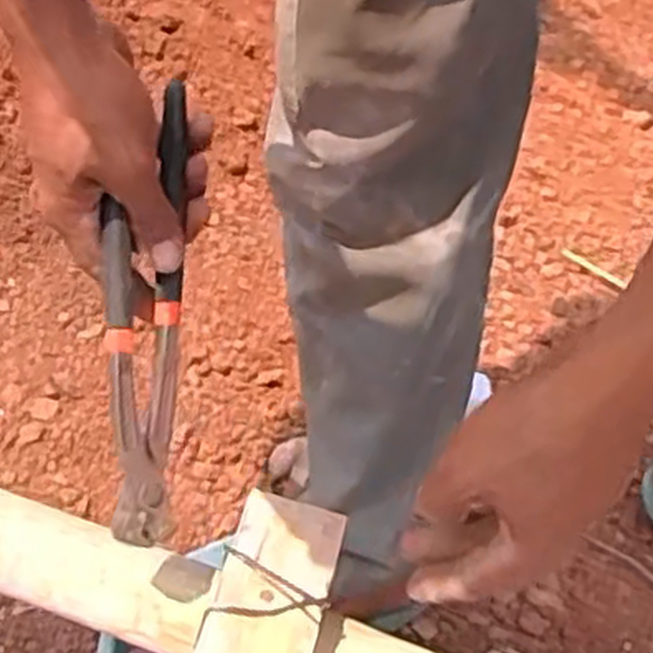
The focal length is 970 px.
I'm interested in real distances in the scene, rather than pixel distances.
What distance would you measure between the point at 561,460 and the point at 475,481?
4.0 cm

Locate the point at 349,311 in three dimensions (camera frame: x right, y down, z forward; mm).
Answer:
(13, -10, 611)

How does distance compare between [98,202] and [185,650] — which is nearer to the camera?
[98,202]

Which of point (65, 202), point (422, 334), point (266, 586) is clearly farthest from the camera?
point (422, 334)

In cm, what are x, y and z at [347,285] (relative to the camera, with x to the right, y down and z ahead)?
(1.2, -2.6, 59.9)

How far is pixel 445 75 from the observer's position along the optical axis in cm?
52.1

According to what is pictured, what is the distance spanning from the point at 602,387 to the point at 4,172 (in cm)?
82.2

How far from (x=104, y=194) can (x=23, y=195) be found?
62.4 centimetres

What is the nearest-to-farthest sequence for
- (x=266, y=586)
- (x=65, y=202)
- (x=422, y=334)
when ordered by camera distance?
(x=65, y=202)
(x=266, y=586)
(x=422, y=334)

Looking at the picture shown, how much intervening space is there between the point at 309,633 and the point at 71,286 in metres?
0.59

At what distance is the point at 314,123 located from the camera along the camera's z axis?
20.86 inches

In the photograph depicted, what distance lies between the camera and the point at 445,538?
19.46 inches

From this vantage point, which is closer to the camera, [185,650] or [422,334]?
[185,650]

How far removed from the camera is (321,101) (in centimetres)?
52.8

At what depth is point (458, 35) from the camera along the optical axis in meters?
0.51

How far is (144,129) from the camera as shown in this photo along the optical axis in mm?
451

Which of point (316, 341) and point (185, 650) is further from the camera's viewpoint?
point (316, 341)

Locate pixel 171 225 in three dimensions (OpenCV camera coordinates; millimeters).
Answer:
(-77, -50, 472)

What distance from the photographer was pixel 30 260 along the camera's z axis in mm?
1005

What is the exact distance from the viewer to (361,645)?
0.53 meters

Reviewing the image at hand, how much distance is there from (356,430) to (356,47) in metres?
0.26

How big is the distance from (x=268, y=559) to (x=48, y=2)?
298mm

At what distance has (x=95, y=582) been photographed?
517mm
